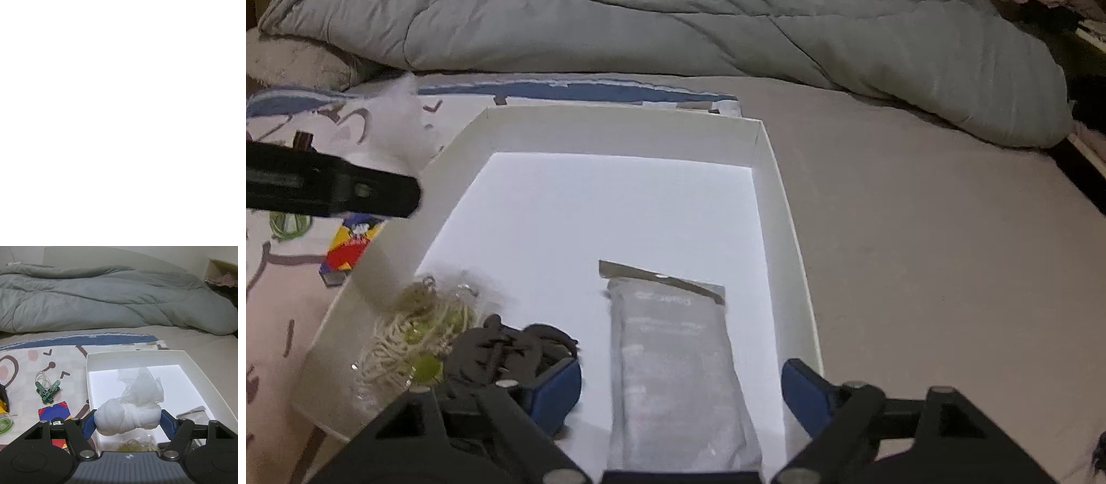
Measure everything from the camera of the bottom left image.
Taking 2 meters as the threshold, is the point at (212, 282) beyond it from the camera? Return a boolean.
false
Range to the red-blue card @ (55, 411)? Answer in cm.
22.8 centimeters
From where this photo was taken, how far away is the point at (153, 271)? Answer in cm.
78.4 centimeters
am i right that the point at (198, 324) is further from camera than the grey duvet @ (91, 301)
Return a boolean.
true
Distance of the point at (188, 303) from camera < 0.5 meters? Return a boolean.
false
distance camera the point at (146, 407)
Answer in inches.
5.1 inches
